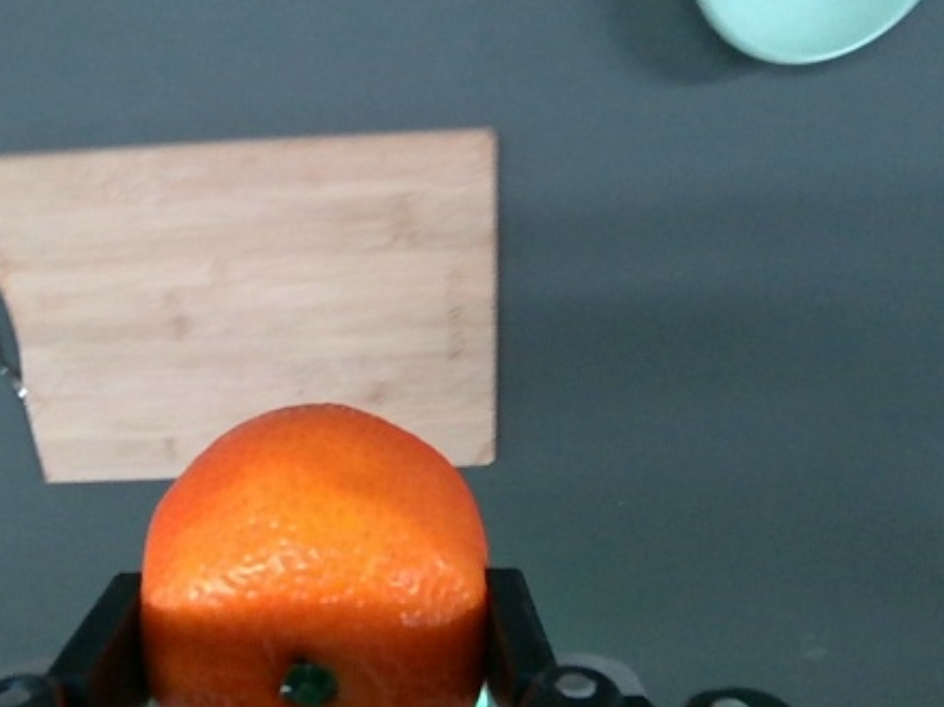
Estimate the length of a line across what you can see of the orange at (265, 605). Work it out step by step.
Actual size ≈ 5.9 cm
Edge pixels: (141, 605), (486, 605)
Size in the image = 486 − 141 = 345 px
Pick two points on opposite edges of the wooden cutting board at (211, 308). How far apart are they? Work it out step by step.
Actual size ≈ 32.5 cm
Edge pixels: (11, 317), (493, 296)
Size in the image = √((493 − 11)² + (317 − 296)²) = 482 px
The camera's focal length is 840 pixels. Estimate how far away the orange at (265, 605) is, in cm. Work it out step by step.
Depth = focal length × actual size ÷ size in the image = 840 × 5.9 ÷ 345 = 14.4 cm
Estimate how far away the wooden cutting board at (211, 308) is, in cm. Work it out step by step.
Depth = focal length × actual size ÷ size in the image = 840 × 32.5 ÷ 482 = 56.6 cm
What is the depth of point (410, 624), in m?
0.135
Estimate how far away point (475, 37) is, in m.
0.503
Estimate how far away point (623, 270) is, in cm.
55.9
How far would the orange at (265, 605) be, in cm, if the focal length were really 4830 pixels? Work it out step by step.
Depth = focal length × actual size ÷ size in the image = 4830 × 5.9 ÷ 345 = 82.6 cm
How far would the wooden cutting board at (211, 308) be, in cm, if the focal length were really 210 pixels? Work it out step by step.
Depth = focal length × actual size ÷ size in the image = 210 × 32.5 ÷ 482 = 14.2 cm
